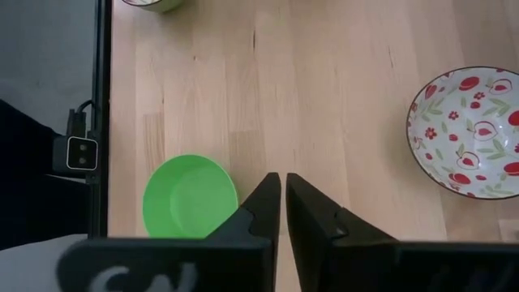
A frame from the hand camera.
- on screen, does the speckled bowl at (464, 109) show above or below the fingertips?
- Above.
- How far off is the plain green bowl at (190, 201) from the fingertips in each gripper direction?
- Left by 10.2 centimeters; down by 13.3 centimeters; forward by 20.1 centimeters.
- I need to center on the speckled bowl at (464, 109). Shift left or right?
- Right.
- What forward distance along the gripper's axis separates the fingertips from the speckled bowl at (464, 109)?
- About 17.7 centimeters.
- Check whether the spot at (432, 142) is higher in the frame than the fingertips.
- Yes.
